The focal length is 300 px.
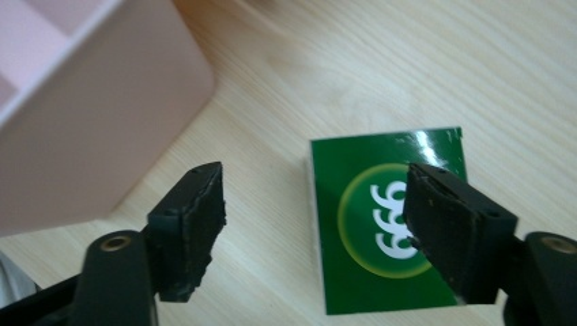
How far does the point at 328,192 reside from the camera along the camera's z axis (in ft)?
0.473

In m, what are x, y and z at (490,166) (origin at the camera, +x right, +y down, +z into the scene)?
(0.150, 0.003, 0.217)

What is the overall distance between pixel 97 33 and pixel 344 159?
0.371 ft

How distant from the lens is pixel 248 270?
214mm

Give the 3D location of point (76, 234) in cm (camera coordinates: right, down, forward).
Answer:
(-15.8, 5.4, 22.0)

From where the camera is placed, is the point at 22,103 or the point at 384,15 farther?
the point at 384,15

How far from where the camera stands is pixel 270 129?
0.735 ft

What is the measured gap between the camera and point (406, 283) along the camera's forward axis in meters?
0.139

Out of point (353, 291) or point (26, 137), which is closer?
point (26, 137)

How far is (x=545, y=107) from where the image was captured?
8.69 inches

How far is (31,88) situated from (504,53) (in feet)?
0.946

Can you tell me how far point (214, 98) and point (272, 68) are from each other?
0.051 m

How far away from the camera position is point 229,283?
213 mm

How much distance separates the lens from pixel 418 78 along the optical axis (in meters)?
0.225

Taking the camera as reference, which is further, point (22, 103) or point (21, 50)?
point (21, 50)

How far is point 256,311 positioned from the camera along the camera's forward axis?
211 millimetres

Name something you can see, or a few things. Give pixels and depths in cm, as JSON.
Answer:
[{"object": "table", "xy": [340, 75], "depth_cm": 22.7}, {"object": "green packet", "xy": [368, 224], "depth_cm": 14.2}]

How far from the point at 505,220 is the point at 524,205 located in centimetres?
19.7
